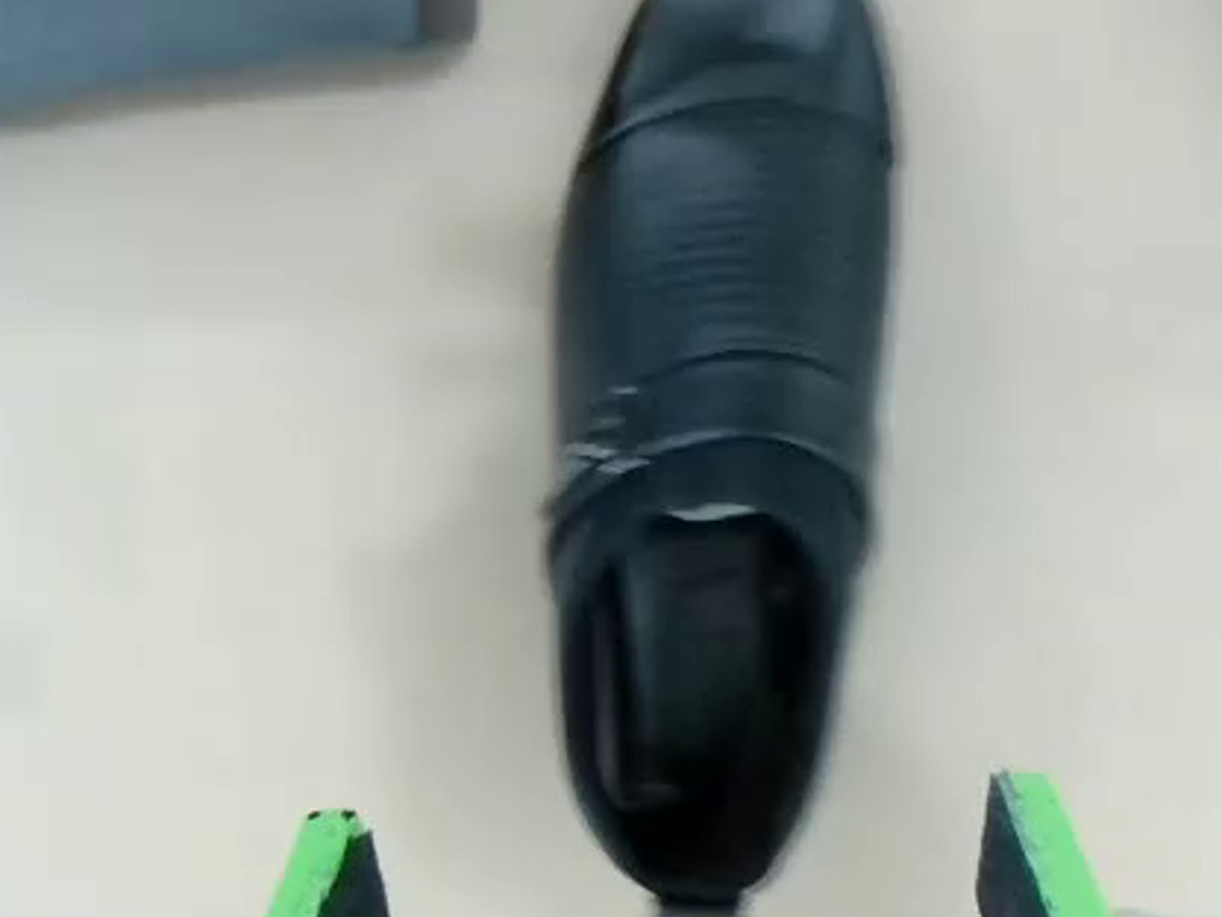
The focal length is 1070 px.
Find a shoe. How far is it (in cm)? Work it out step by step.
Position in the image: (724, 268)
Edges: (560, 397), (871, 421)
Apparent span = sqrt((871 - 560)^2 + (421 - 397)^2) = 312 px
Actual span ≈ 7.7 cm
Distance = focal length * actual span / apparent span = 1070 * 7.7 / 312 = 26.4 cm
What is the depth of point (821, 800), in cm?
34.5
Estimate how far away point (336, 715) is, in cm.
34.0
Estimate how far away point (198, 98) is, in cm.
28.9
